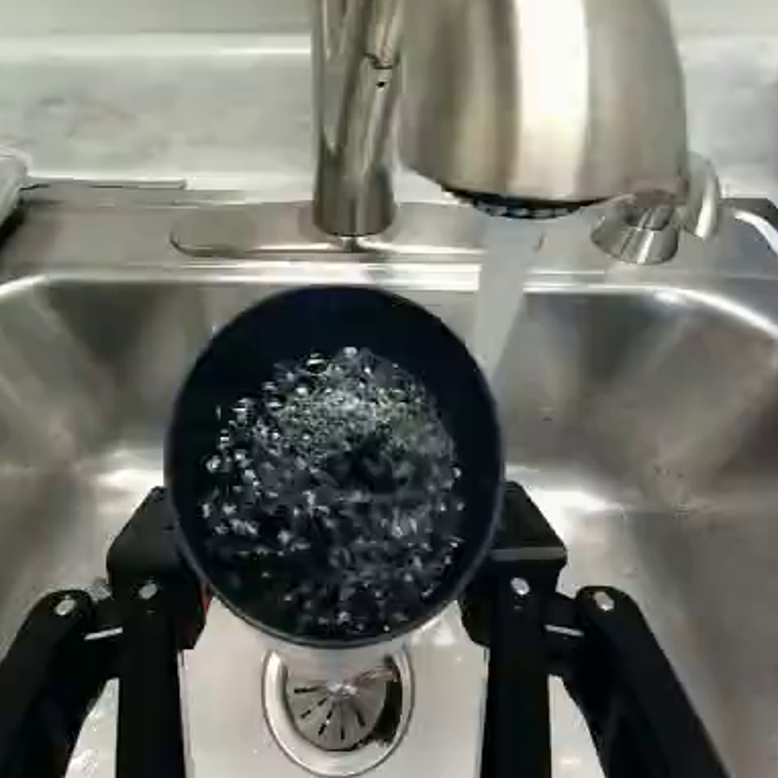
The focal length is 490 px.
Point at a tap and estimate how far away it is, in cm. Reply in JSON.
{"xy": [489, 9], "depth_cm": 8.4}
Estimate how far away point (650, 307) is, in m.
0.315
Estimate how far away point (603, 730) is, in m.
0.107
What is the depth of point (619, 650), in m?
0.106
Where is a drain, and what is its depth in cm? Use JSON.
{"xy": [339, 727], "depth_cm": 35.0}
